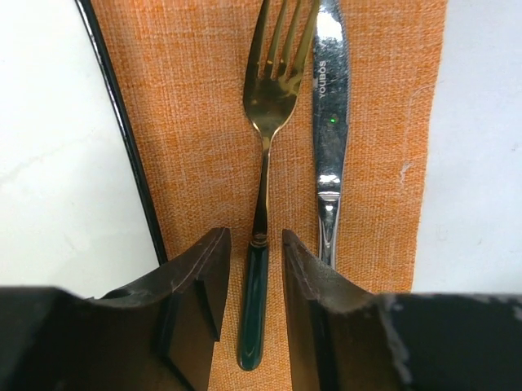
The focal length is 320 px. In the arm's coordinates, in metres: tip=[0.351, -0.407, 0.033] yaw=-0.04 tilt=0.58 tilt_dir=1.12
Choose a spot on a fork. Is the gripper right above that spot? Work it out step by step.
Fork: at (271, 91)
Going straight down, the gripper lands at: (252, 229)
Gap right in the picture ≈ 0.008 m
Gap up in the picture ≈ 0.063 m
Picture right, in the arm's axes = (cos(yaw), sin(yaw)) = (cos(-0.04), sin(-0.04)) = (0.999, -0.040)
Picture up, in the arm's axes = (-sin(yaw), cos(yaw)) = (0.040, 0.999)
Move = gap right · picture right + gap up · picture up = 0.008 · (0.999, -0.040) + 0.063 · (0.040, 0.999) = (0.011, 0.063) m
New position = tip + move = (0.351, -0.407) + (0.011, 0.063) = (0.362, -0.344) m
Distance to move = √(0.011² + 0.063²) = 0.064 m
Lined up (within 0.02 m)? 0.064 ≥ 0.02, so no
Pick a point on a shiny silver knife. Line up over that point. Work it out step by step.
Shiny silver knife: at (330, 42)
Going straight down, the gripper lands at: (252, 229)
Gap right in the picture ≈ 0.032 m
Gap up in the picture ≈ 0.082 m
Picture right, in the arm's axes = (cos(yaw), sin(yaw)) = (cos(-0.04), sin(-0.04)) = (0.999, -0.040)
Picture up, in the arm's axes = (-sin(yaw), cos(yaw)) = (0.040, 0.999)
Move = gap right · picture right + gap up · picture up = 0.032 · (0.999, -0.040) + 0.082 · (0.040, 0.999) = (0.035, 0.081) m
New position = tip + move = (0.351, -0.407) + (0.035, 0.081) = (0.386, -0.326) m
Distance to move = √(0.035² + 0.081²) = 0.088 m
Lined up before the move (within 0.02 m)? 0.088 ≥ 0.02, so no
